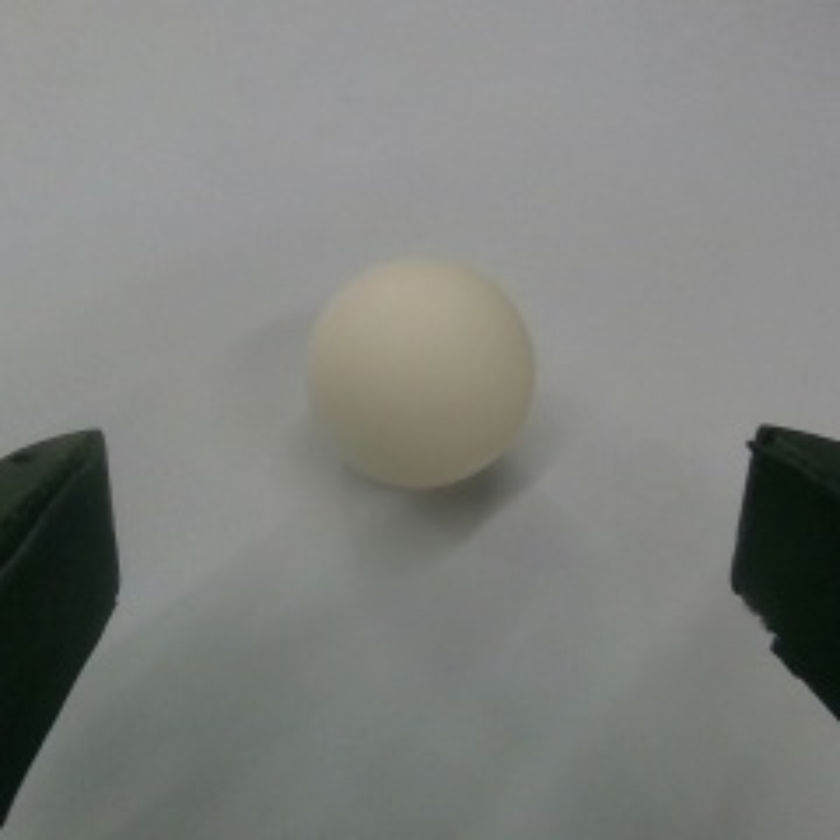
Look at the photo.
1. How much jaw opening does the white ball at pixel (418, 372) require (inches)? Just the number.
1.4
